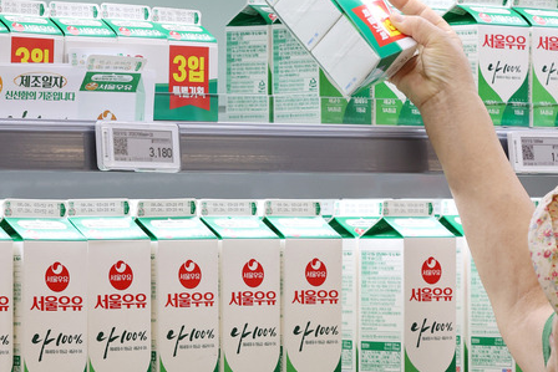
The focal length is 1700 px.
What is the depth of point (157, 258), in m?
1.62
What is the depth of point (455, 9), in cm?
178.3
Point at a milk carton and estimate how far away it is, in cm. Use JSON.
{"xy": [117, 325], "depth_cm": 160.9}
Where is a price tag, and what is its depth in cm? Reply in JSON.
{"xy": [137, 147], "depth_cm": 153.4}
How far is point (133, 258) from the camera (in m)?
1.61
